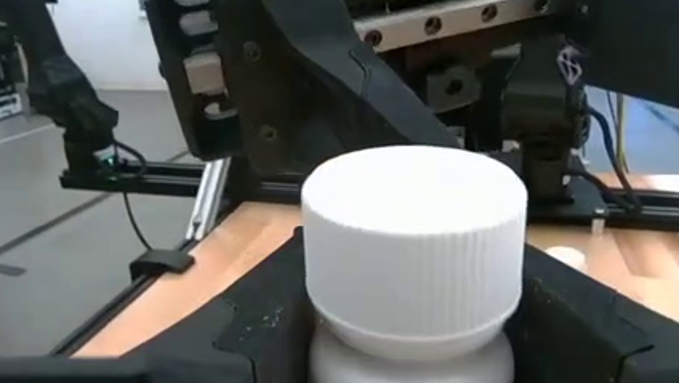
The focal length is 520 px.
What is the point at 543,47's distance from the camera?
0.506 meters

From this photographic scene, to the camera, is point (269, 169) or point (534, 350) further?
point (269, 169)

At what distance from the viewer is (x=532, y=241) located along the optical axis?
535mm

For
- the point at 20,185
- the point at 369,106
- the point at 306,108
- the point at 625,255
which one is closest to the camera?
the point at 369,106

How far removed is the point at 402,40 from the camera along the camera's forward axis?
0.160m

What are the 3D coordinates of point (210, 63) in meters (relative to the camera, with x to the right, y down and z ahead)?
(-0.035, -0.035, 0.143)

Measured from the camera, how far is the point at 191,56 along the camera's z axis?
0.142 meters

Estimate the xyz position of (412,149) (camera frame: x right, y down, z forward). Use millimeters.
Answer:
(13, -7, 92)

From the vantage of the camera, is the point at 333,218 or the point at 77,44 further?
the point at 77,44

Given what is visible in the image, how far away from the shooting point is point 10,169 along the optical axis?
3369 millimetres

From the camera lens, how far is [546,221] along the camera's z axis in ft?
1.860

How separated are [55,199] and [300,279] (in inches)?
125.60

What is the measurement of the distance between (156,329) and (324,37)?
14.45 inches

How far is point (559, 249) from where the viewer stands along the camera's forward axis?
0.430 m

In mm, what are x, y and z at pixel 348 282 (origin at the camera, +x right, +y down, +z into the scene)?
(1, 12, 72)

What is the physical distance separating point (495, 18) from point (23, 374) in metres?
0.165

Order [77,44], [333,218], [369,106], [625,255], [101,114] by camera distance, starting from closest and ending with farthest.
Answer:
[333,218] < [369,106] < [625,255] < [101,114] < [77,44]

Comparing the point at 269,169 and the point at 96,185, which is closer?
the point at 269,169

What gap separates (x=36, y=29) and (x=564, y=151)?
655 millimetres

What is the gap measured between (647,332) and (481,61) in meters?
0.136

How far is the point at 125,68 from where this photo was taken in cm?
470.8

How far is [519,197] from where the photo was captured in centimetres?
7.6

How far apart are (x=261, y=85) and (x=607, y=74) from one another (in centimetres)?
11.5
